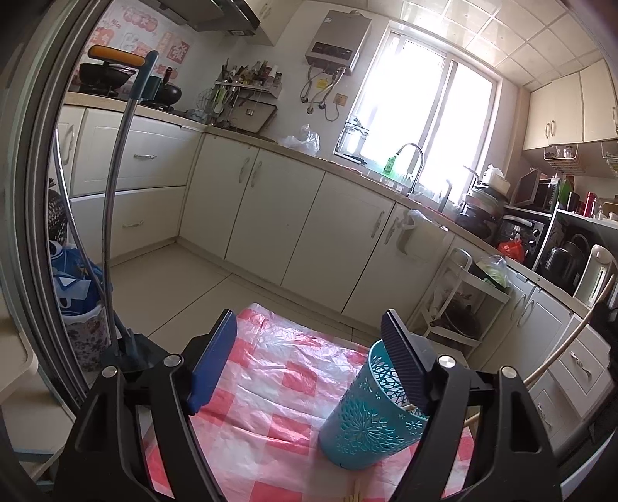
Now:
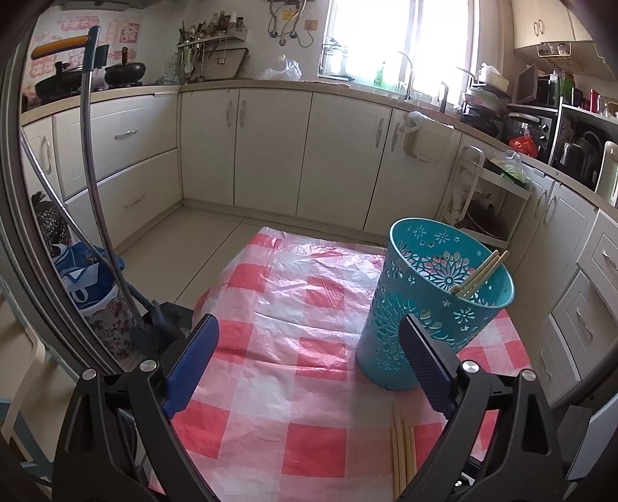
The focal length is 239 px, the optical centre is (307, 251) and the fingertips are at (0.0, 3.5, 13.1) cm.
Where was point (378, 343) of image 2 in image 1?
[340, 432]
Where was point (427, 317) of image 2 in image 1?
[384, 422]
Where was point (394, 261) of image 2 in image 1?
[367, 378]
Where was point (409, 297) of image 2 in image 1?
[373, 406]
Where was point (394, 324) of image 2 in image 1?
[357, 421]
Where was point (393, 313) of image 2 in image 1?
[358, 414]
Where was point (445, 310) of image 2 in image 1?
[399, 420]
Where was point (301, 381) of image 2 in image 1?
[269, 450]
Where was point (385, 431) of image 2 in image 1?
[338, 499]
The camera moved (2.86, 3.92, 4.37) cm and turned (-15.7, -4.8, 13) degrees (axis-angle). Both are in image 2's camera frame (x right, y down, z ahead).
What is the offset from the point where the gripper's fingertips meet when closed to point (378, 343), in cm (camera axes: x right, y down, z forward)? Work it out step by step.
Same point in image 1: (340, 432)
Lens distortion: too large to triangulate
Depth ~ 20.8 cm
Right of the camera ~ 6.8 cm
Down from the camera ~ 8.8 cm
From the fingertips = (right, down, depth) - fingertips = (6.8, 8.8, 20.8) - (0.0, 3.5, 13.1) = (6.8, 5.3, 7.7) cm
Between the fingers? no
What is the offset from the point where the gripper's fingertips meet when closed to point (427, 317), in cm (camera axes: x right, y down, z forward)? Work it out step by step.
Same point in image 1: (384, 422)
Lens distortion: too large to triangulate
Depth ~ 15.2 cm
Right of the camera ~ 8.7 cm
Down from the camera ~ 4.8 cm
From the fingertips = (right, down, depth) - fingertips = (8.7, 4.8, 15.2) - (0.0, 3.5, 13.1) = (8.7, 1.3, 2.1) cm
Between the fingers? no
